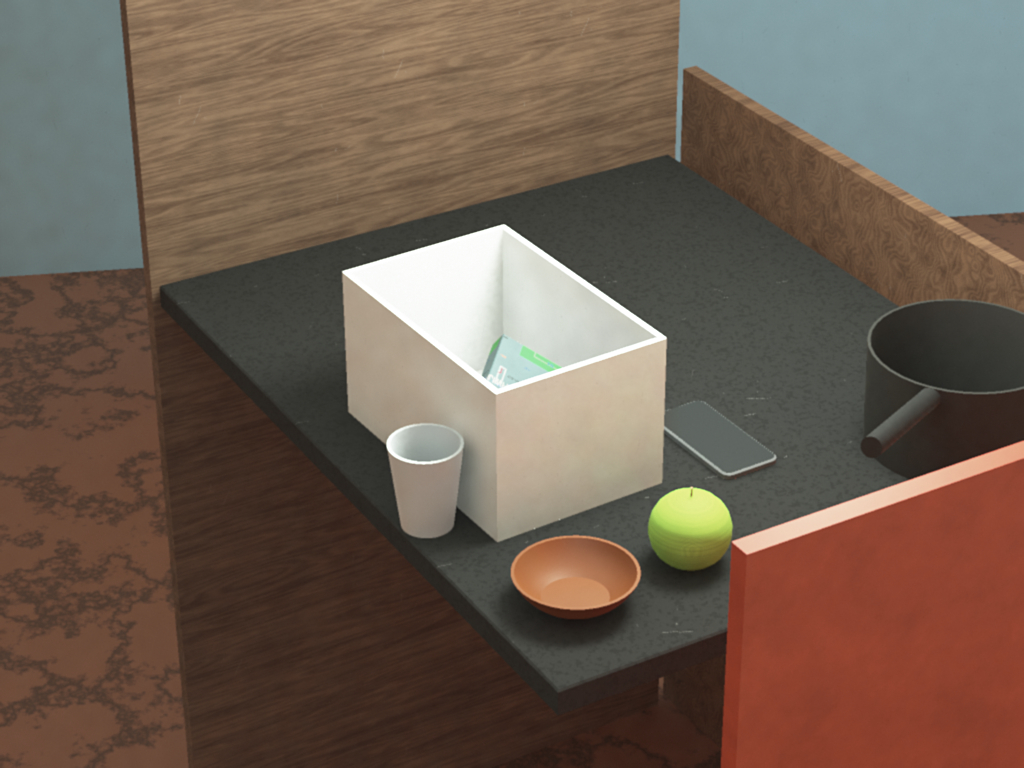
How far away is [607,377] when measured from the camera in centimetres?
241.5

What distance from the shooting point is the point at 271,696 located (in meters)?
3.273

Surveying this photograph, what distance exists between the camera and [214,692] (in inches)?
126.73

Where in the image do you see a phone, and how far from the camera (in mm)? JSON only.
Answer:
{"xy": [716, 440], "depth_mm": 2577}

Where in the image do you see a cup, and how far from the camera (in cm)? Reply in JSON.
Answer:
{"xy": [426, 477], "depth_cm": 238.9}

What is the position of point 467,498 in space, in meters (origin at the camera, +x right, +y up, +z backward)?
(-0.045, -0.115, -2.459)

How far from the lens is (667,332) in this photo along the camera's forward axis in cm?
279.7

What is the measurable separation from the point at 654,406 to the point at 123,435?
6.749 feet

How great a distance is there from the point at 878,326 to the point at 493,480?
0.468 metres

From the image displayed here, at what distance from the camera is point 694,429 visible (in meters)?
2.597

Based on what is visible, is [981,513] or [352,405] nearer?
[981,513]

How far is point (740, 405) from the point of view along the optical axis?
265.5cm

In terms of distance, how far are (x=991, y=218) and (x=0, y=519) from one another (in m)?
2.158

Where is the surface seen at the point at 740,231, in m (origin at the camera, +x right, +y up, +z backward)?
(0.280, 0.187, -3.017)

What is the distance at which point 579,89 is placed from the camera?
3091 mm

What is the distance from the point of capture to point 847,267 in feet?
9.773

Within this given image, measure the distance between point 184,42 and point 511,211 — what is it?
19.71 inches

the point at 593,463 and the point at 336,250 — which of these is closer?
the point at 593,463

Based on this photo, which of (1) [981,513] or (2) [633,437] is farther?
(2) [633,437]
